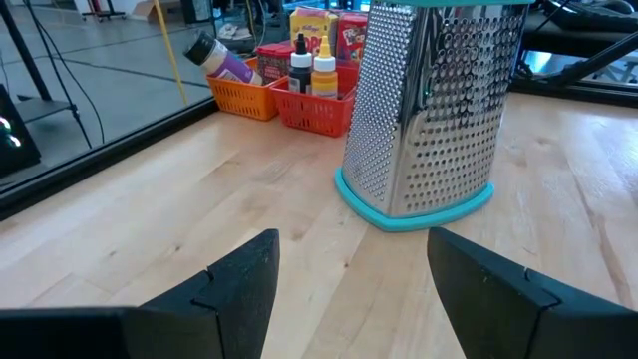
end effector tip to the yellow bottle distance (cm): 34
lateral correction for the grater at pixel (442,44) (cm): right 7
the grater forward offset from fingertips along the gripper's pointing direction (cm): 14
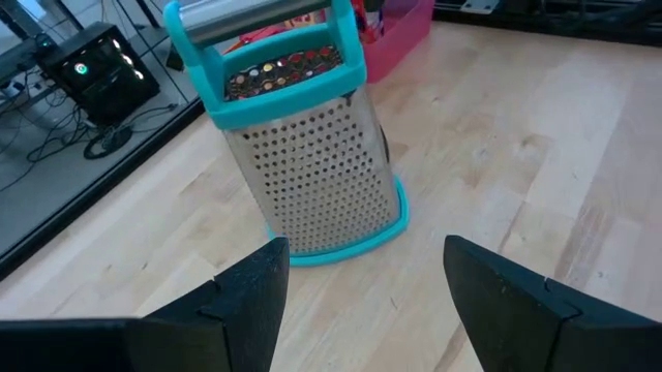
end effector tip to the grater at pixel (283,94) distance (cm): 13
